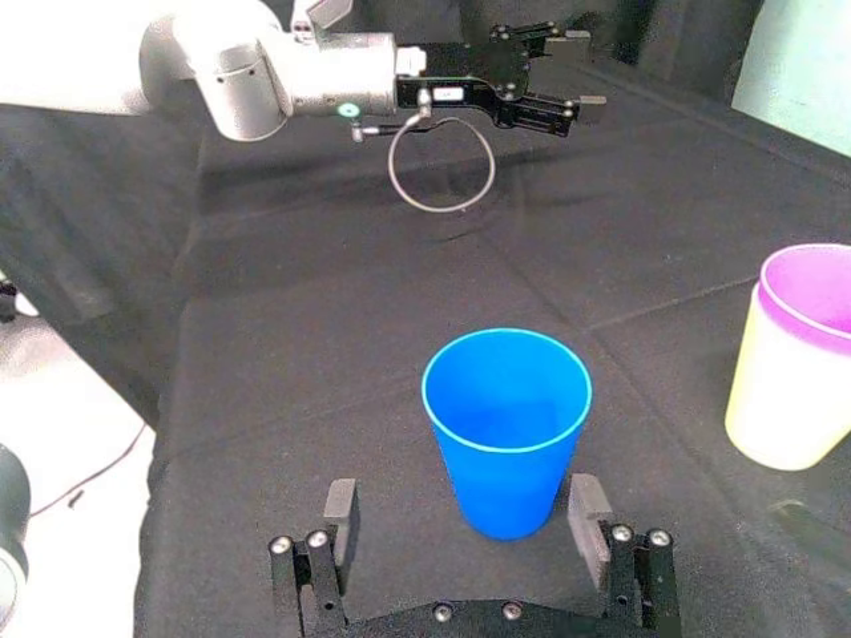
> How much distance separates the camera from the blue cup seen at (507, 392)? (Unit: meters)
approx. 0.243 m
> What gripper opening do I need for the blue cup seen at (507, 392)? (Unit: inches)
approx. 2.3 in
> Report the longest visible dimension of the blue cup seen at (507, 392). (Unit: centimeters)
approx. 8.6 cm
